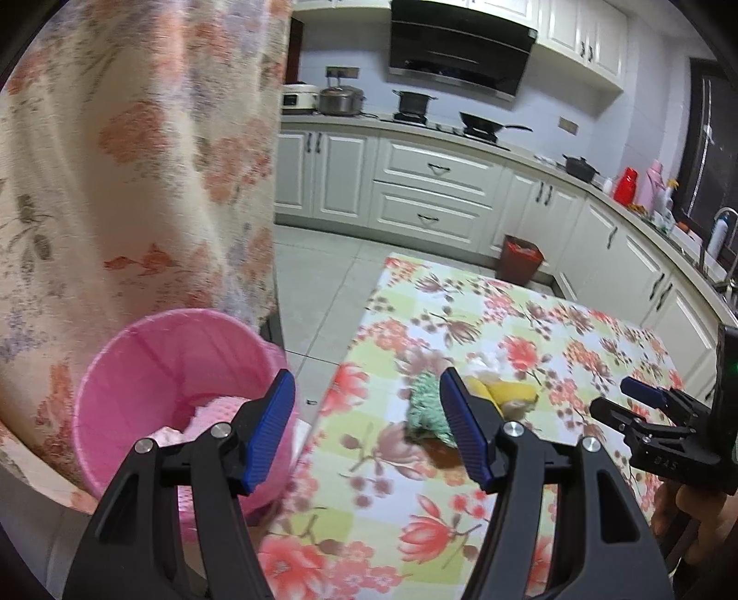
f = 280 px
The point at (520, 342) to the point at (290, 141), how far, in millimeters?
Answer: 1715 mm
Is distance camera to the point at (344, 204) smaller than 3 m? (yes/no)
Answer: yes
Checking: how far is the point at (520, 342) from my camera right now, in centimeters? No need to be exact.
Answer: 41 cm
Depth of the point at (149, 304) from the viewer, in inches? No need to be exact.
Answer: 11 in
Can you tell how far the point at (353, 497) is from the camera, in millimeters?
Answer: 225 mm
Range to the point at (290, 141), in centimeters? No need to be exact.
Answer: 153 cm
